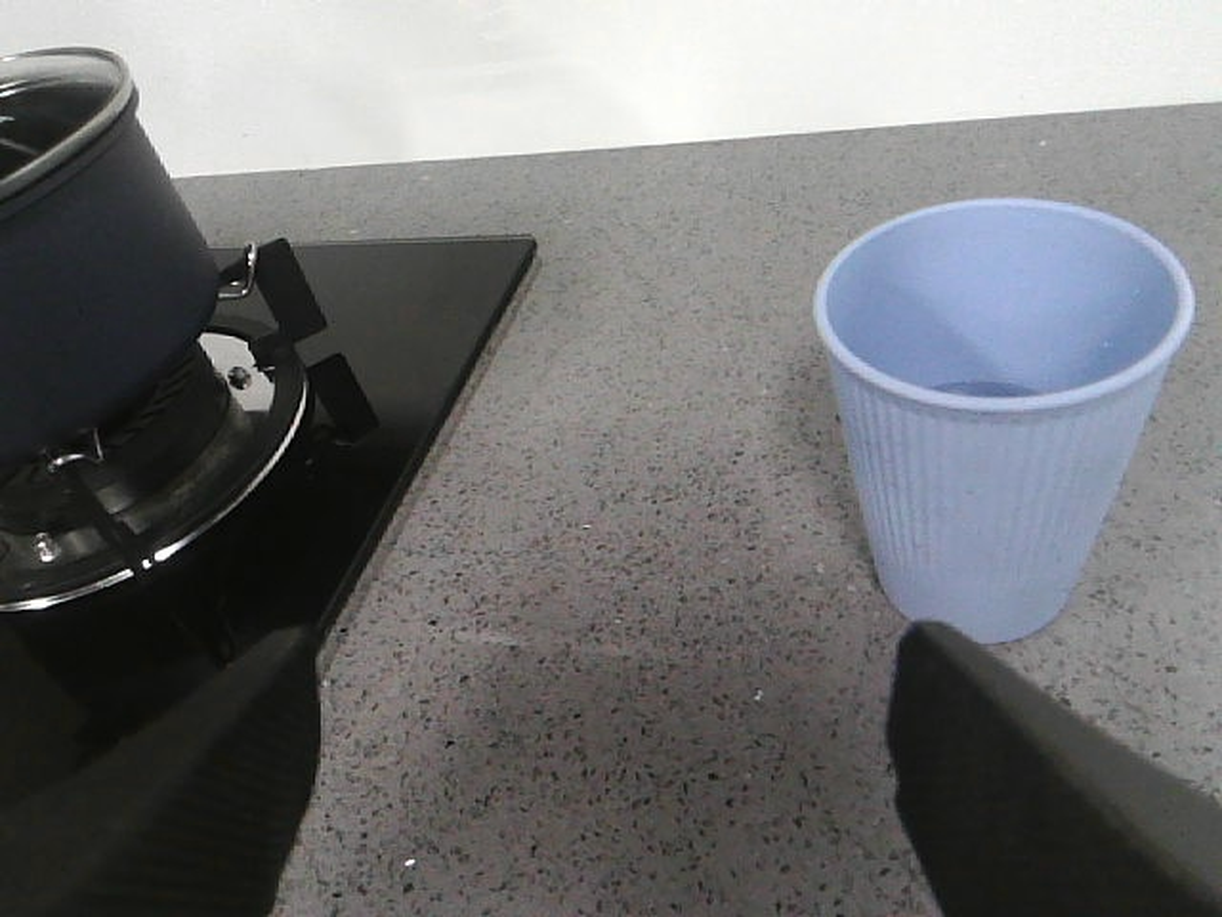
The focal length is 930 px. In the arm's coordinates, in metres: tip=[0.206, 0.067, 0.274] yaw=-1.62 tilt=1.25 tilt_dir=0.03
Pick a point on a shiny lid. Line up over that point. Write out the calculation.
Shiny lid: at (62, 94)
Going straight down, the gripper lands: below the image
Gap right in the image ≈ -0.194 m
Gap up in the image ≈ 0.276 m
Image right, in the arm's axes = (cos(yaw), sin(yaw)) = (cos(-1.62), sin(-1.62)) = (-0.049, -0.999)
Image up, in the arm's axes = (-sin(yaw), cos(yaw)) = (0.999, -0.049)
Move = gap right × image right + gap up × image up = -0.194 × (-0.049, -0.999) + 0.276 × (0.999, -0.049) = (0.285, 0.180) m
New position = tip + move = (0.206, 0.067) + (0.285, 0.180) = (0.491, 0.247) m
Distance to move = √(0.285² + 0.180²) = 0.337 m
Lined up already (within 0.02 m)? 0.337 ≥ 0.02, so no
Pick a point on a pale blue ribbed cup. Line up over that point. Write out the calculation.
Pale blue ribbed cup: at (1003, 335)
Going straight down, the gripper lands: below the image
Gap right in the image ≈ 0.097 m
Gap up in the image ≈ 0.154 m
Image right, in the arm's axes = (cos(yaw), sin(yaw)) = (cos(-1.62), sin(-1.62)) = (-0.049, -0.999)
Image up, in the arm's axes = (-sin(yaw), cos(yaw)) = (0.999, -0.049)
Move = gap right × image right + gap up × image up = 0.097 × (-0.049, -0.999) + 0.154 × (0.999, -0.049) = (0.149, -0.104) m
New position = tip + move = (0.206, 0.067) + (0.149, -0.104) = (0.355, -0.037) m
Distance to move = √(0.149² + (-0.104)²) = 0.182 m
Lined up already (within 0.02 m)? 0.182 ≥ 0.02, so no
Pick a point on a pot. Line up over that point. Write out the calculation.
Pot: at (107, 268)
Going straight down, the gripper lands: below the image
Gap right in the image ≈ -0.177 m
Gap up in the image ≈ 0.215 m
Image right, in the arm's axes = (cos(yaw), sin(yaw)) = (cos(-1.62), sin(-1.62)) = (-0.049, -0.999)
Image up, in the arm's axes = (-sin(yaw), cos(yaw)) = (0.999, -0.049)
Move = gap right × image right + gap up × image up = -0.177 × (-0.049, -0.999) + 0.215 × (0.999, -0.049) = (0.223, 0.166) m
New position = tip + move = (0.206, 0.067) + (0.223, 0.166) = (0.429, 0.233) m
Distance to move = √(0.223² + 0.166²) = 0.278 m
Lined up already (within 0.02 m)? 0.278 ≥ 0.02, so no
